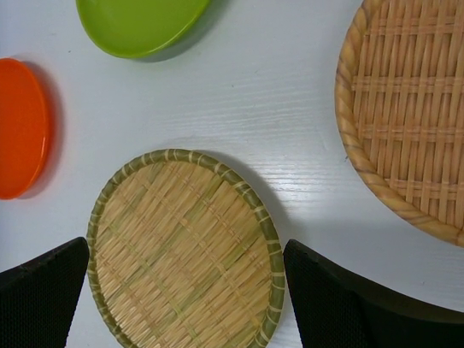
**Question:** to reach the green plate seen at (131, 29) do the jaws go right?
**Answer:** no

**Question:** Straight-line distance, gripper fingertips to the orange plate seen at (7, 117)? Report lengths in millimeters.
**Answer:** I estimate 324 millimeters.

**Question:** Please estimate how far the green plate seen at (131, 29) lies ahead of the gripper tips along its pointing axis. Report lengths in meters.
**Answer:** Roughly 0.211 meters ahead of the tips.

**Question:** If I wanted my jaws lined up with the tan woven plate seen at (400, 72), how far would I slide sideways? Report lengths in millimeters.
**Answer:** 116 millimeters to the right, approximately.

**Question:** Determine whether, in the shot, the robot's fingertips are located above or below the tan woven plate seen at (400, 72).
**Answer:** The robot's fingertips appear below the tan woven plate seen at (400, 72) in the shot.

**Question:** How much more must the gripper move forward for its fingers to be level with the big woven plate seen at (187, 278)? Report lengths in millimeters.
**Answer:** The big woven plate seen at (187, 278): 44 millimeters.

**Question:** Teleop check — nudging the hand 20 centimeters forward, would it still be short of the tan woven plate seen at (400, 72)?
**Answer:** no

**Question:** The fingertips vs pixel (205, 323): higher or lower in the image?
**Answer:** In the image, the fingertips appear higher than pixel (205, 323).

